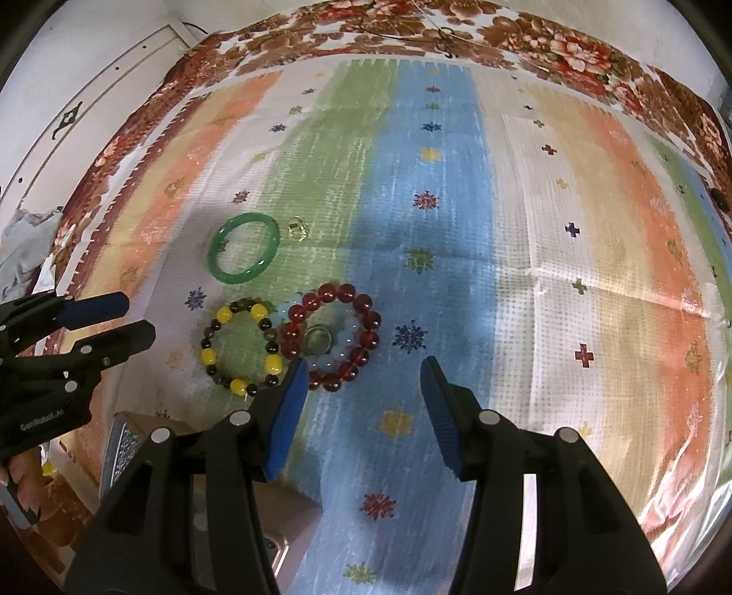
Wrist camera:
camera depth of the surface at column 240, row 348 - 20.3 cm
camera proximity the surface at column 463, row 254 vs the surface at column 139, row 256 - The surface at column 463, row 254
the surface at column 479, row 363 camera distance - 17.5 cm
closer one (the surface at column 154, row 190, the surface at column 131, row 352) - The surface at column 131, row 352
the surface at column 481, row 347 range from camera - 17.9 cm
